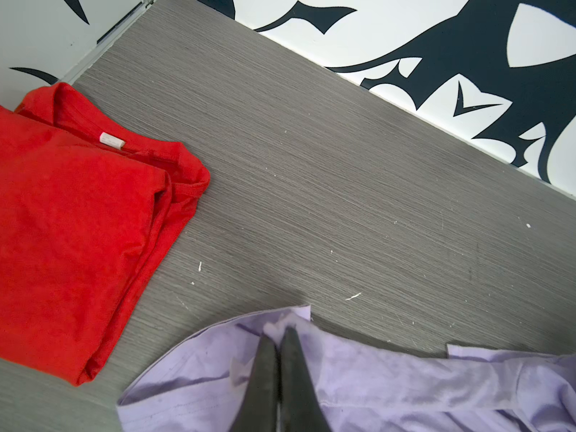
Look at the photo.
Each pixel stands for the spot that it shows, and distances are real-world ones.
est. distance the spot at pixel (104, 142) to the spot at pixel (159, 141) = 6 cm
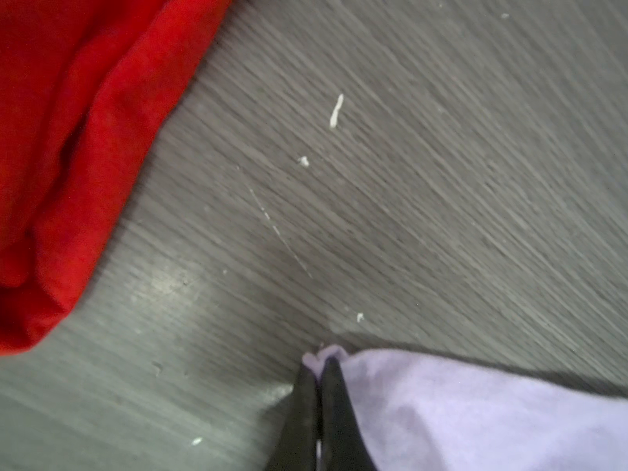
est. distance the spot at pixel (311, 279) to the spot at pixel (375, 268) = 2 cm
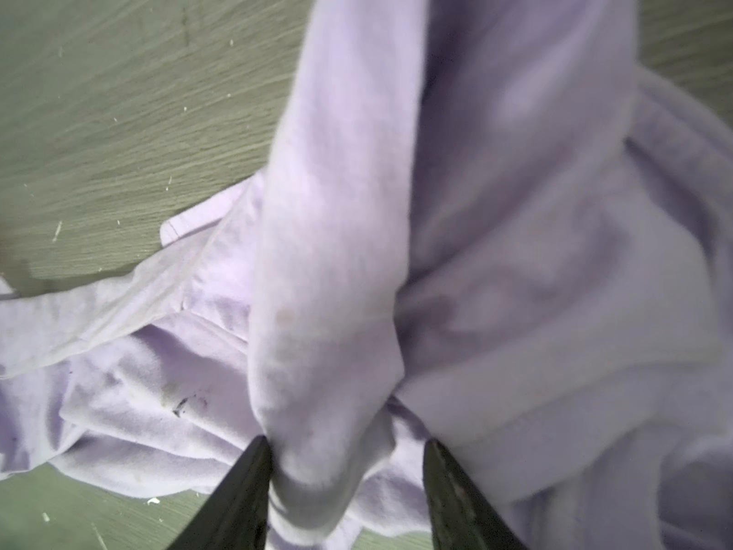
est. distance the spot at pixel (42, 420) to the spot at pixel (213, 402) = 21 cm
